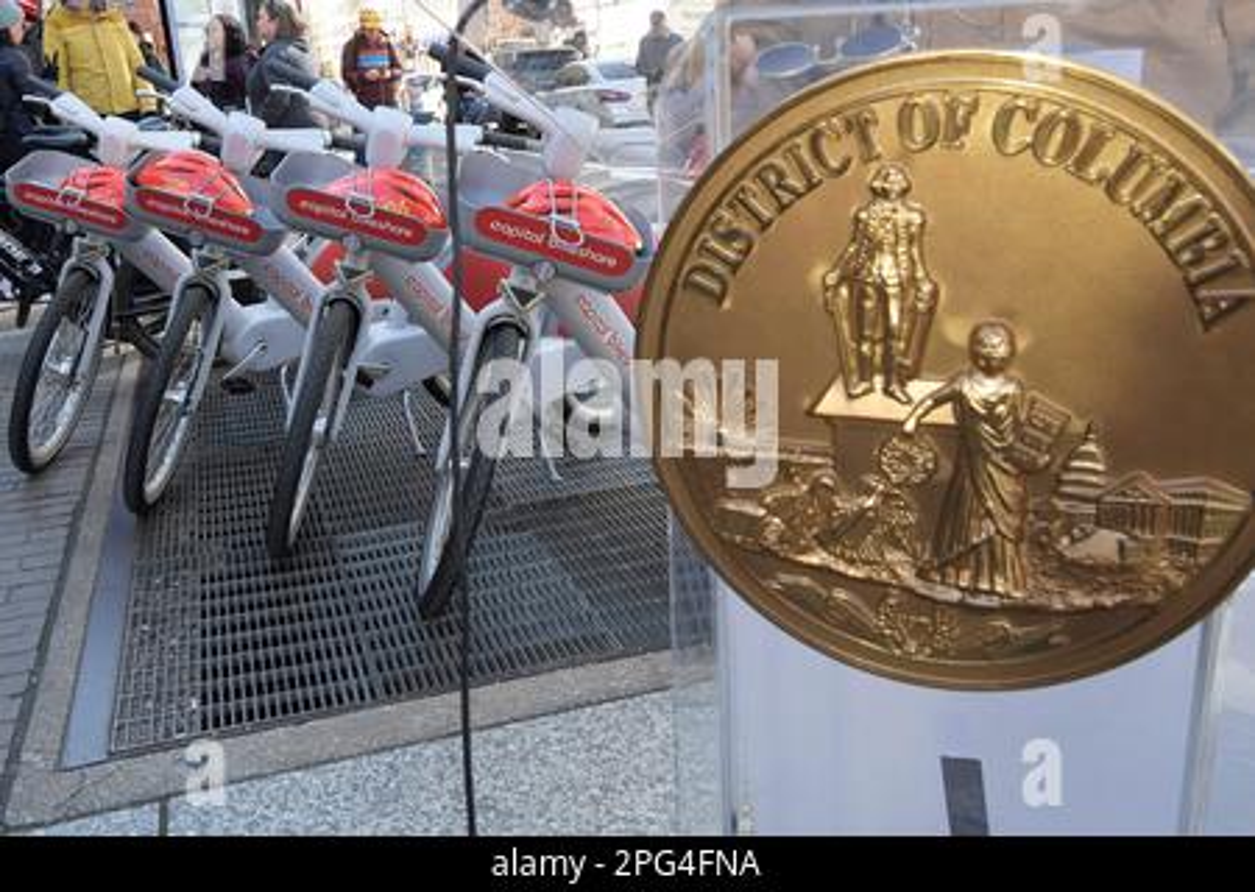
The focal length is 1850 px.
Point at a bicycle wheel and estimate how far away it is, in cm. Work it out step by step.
Position in the image: (475, 478)
Edges: (428, 617), (506, 327)
Span in pixels = sqrt((506 - 428)^2 + (617 - 327)^2) = 300 px
Actual span: about 65.8 cm
Distance from the camera = focal length * actual span / span in pixels = 1850 * 65.8 / 300 = 405.8 cm
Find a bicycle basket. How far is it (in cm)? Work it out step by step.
Position in the image: (550, 224)
Edges: (461, 185), (648, 266)
Span in pixels = sqrt((648 - 461)^2 + (266 - 185)^2) = 204 px
Actual span: about 41.8 cm
Distance from the camera = focal length * actual span / span in pixels = 1850 * 41.8 / 204 = 379.1 cm
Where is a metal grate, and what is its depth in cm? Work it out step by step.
Position in the image: (363, 575)
Edges: (129, 603), (665, 542)
Span in pixels = sqrt((665 - 129)^2 + (603 - 542)^2) = 539 px
Actual span: about 125.1 cm
Distance from the camera = focal length * actual span / span in pixels = 1850 * 125.1 / 539 = 429.4 cm
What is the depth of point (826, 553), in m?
2.343
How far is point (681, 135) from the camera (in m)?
2.389
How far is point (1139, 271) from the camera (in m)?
2.218
